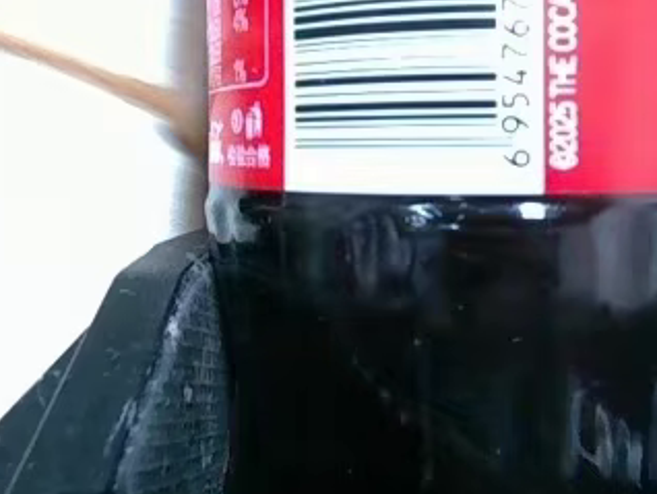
> Please report the distance between the lens and the point at x=486, y=313. (Unit: centimeters)
Depth: 6.8 centimetres.
> Say the depth of the point at x=352, y=443. (Unit: centimeters)
Approximately 7.4 centimetres.
> Let me know the depth of the point at x=486, y=286. (Unit: centimeters)
Estimated at 6.8 centimetres.
> need distance the point at x=327, y=73 to the point at x=486, y=313
(Unit: centimeters)
2.5 centimetres or so.
